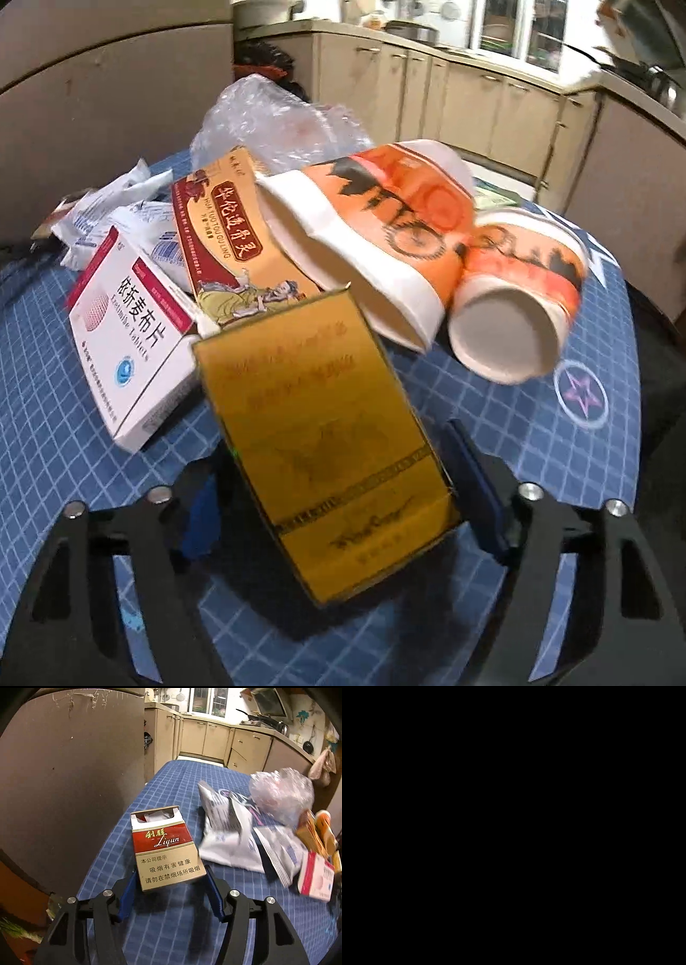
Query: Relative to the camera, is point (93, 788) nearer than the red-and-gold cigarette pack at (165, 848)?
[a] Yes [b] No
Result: [b]
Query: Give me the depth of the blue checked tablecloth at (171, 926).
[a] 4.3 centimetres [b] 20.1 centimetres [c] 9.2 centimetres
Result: [c]
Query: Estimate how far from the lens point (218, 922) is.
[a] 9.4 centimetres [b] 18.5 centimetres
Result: [a]
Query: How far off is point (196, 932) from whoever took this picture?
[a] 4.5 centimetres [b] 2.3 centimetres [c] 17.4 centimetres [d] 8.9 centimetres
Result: [d]
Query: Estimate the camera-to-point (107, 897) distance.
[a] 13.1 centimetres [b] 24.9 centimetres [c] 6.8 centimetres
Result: [c]
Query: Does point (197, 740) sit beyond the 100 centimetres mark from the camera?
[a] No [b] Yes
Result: [b]
